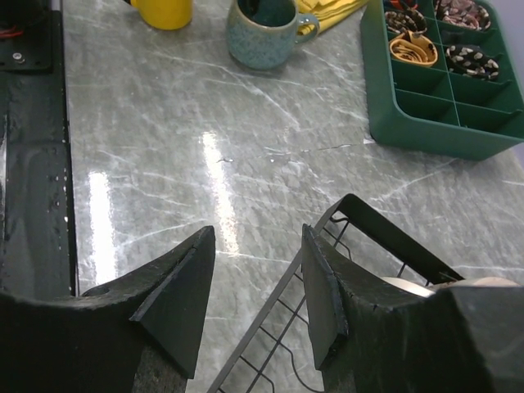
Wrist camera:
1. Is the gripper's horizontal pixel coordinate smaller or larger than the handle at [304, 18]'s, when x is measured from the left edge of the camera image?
Smaller.
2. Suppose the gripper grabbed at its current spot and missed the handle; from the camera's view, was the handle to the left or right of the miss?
Right.
